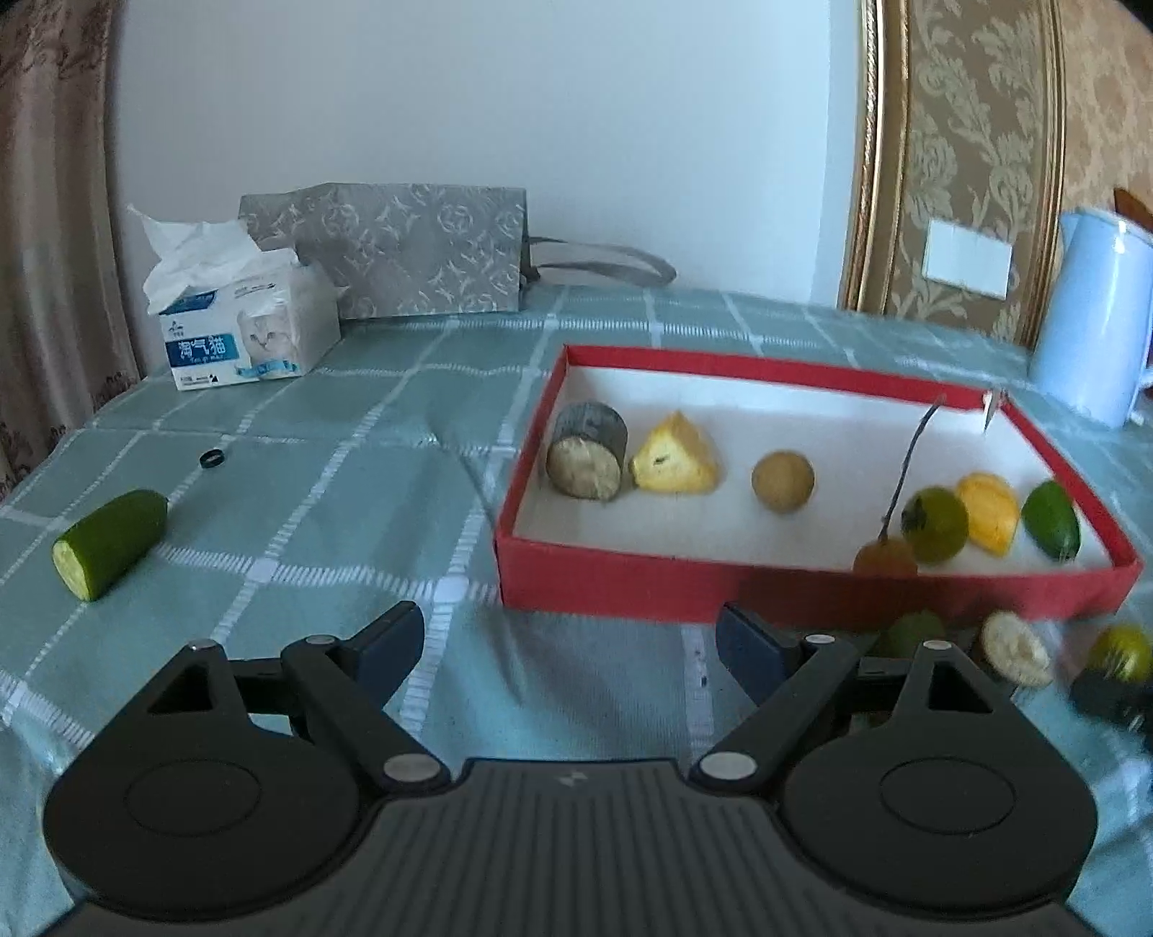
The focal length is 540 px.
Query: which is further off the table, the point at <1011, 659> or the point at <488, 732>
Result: It's the point at <1011, 659>.
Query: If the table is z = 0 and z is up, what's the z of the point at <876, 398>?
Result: It's 0.018 m up.
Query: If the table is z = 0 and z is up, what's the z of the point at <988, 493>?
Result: It's 0.025 m up.
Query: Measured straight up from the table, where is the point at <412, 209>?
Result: Its height is 0.105 m.
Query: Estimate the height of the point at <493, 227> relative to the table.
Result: Its height is 0.084 m.
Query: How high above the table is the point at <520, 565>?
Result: Its height is 0.024 m.
